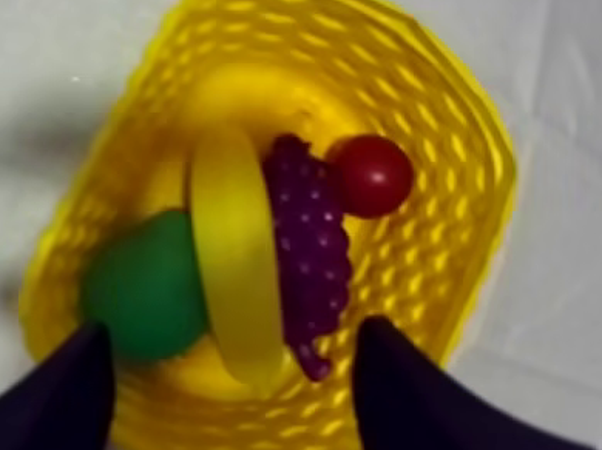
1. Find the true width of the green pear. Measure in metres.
Maybe 0.056 m.
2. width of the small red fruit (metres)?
About 0.042 m, judging by the image.
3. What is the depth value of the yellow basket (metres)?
About 0.279 m.
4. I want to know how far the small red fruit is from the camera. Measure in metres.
Somewhere near 0.310 m.
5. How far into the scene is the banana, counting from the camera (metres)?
It's 0.260 m away.
